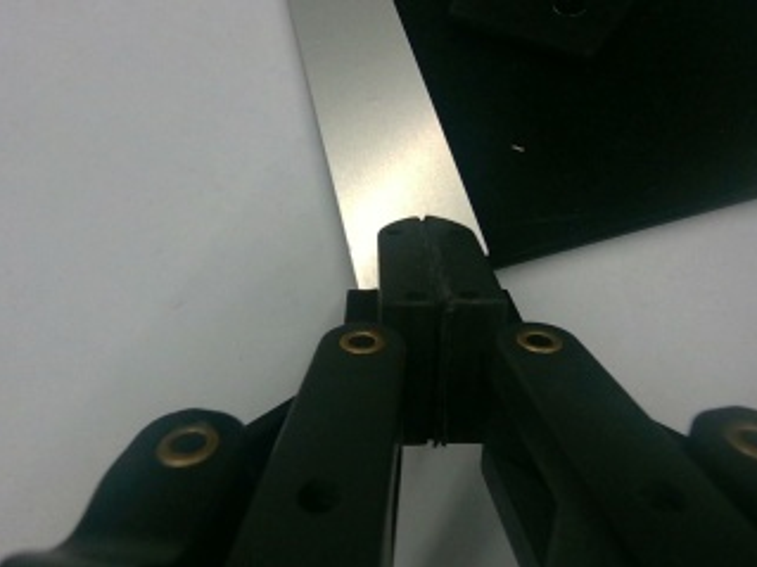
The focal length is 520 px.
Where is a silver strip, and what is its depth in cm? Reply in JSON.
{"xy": [383, 155], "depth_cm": 11.9}
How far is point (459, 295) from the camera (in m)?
0.078
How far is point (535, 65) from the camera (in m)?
0.135
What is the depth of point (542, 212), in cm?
11.4
